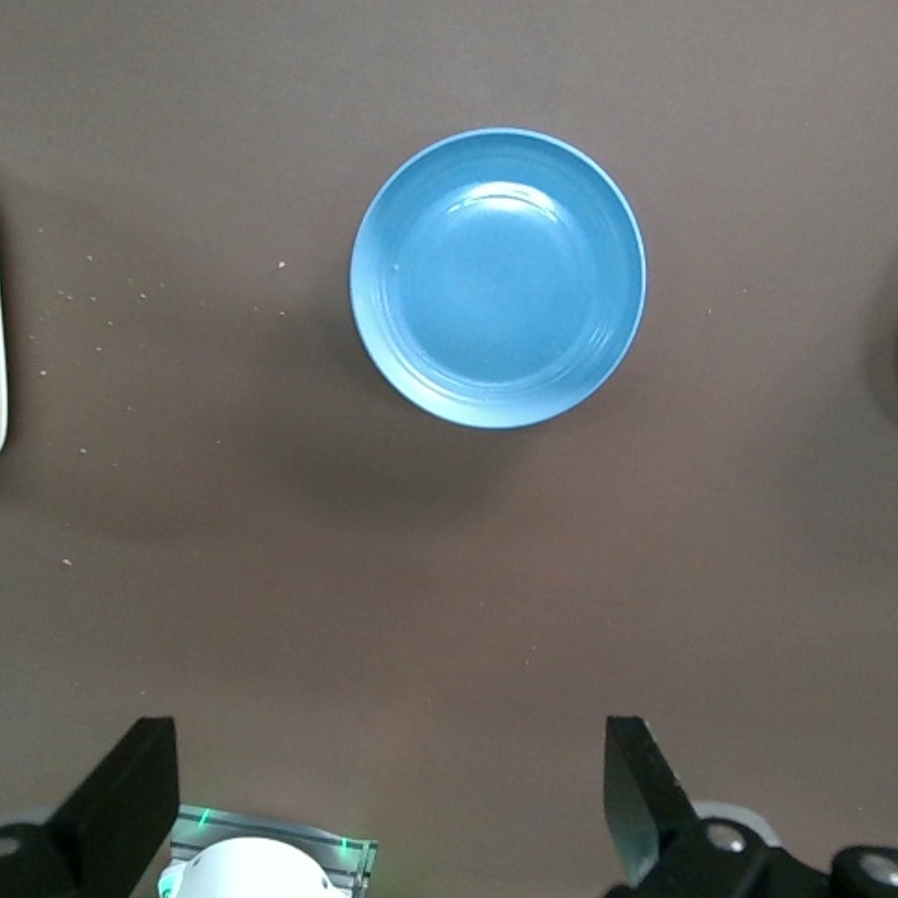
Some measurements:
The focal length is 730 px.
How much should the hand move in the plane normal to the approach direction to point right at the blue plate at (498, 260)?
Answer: Right by 50 mm; up by 167 mm.
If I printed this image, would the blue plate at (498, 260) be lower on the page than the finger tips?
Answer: No.
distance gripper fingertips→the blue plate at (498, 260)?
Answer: Approximately 392 mm.
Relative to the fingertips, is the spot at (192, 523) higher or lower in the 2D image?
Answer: Higher.
